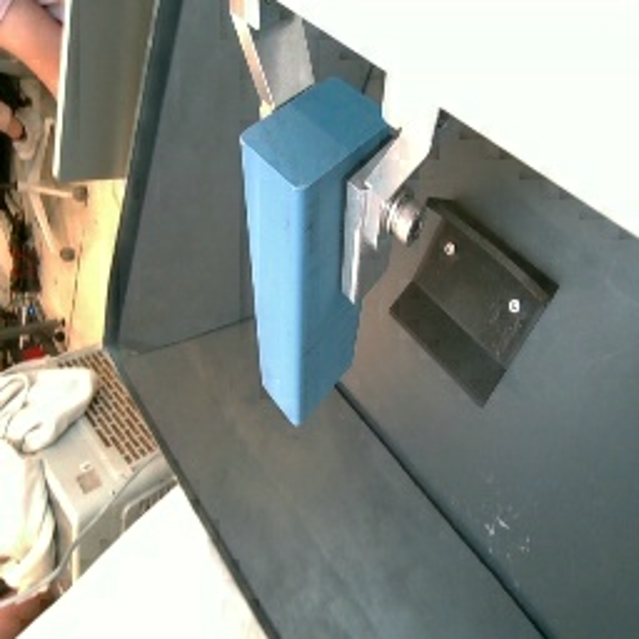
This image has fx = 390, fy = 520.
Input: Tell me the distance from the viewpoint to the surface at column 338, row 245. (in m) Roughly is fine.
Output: 0.12 m
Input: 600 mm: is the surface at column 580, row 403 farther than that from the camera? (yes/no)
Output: No
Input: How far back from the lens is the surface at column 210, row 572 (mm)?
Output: 481 mm
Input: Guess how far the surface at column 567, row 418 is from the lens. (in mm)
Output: 369 mm
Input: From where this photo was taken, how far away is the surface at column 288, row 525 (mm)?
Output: 461 mm
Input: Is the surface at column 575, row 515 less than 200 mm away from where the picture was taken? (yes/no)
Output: No
